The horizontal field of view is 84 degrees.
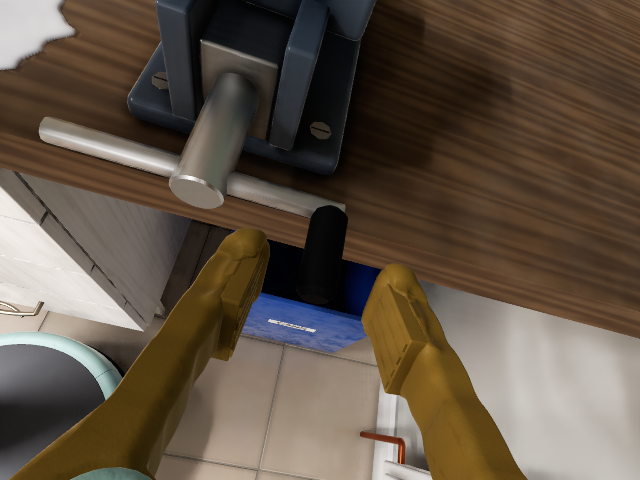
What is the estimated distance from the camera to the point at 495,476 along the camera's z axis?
70 millimetres

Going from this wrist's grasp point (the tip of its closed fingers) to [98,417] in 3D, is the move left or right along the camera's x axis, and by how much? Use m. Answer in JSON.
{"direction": "left", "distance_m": 0.036}

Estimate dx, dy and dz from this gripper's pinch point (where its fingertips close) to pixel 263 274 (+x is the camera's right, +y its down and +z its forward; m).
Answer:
(-0.019, -0.004, -0.008)

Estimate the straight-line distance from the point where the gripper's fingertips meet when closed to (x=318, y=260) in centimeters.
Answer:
0.8

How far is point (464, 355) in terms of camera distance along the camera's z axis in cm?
71.1

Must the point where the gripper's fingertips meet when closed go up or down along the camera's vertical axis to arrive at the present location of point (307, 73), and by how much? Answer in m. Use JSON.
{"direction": "up", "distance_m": 0.085}

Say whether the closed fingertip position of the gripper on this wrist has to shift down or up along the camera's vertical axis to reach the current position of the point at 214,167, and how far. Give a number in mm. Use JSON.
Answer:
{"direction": "up", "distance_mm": 44}

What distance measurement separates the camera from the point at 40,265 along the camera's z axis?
472mm

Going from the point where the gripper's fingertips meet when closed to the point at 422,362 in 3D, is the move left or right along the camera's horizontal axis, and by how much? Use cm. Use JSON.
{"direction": "right", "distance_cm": 2.9}

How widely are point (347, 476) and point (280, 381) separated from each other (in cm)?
29.0

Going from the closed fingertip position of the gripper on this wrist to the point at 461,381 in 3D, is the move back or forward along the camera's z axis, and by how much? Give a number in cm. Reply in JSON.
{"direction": "back", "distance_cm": 4.2}

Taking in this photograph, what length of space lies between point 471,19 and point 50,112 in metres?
0.352

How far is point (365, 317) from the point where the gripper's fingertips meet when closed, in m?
0.022

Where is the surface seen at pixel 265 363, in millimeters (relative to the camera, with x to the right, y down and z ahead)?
(-150, 339, 978)

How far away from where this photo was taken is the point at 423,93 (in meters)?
0.274

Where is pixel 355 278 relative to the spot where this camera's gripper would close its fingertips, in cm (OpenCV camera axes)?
(10.3, 9.5, 88.9)

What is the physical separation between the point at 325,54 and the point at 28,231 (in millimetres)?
347

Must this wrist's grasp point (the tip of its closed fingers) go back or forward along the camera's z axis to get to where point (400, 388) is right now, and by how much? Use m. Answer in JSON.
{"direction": "back", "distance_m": 0.027}

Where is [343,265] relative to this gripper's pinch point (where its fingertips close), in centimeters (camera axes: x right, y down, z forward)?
(7.7, 6.7, 102.2)

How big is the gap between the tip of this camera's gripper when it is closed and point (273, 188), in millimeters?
43
